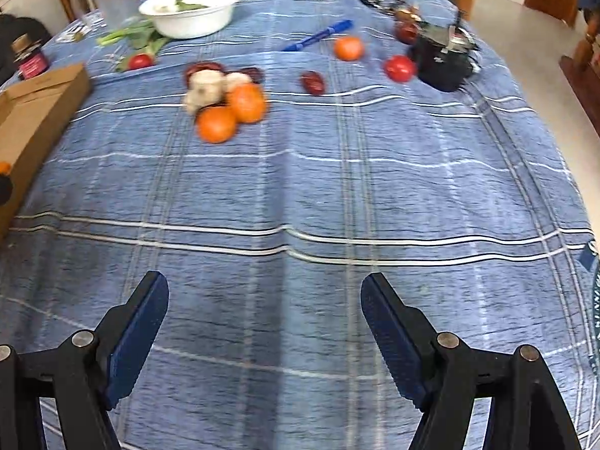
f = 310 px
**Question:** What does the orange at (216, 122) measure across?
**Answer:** Close to 3.5 cm.

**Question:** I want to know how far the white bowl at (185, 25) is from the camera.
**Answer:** Around 36.5 cm.

